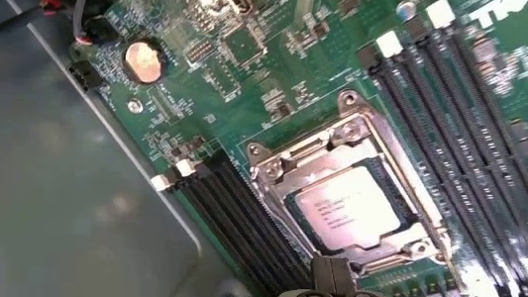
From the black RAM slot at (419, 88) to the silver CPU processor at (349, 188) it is 2 inches.
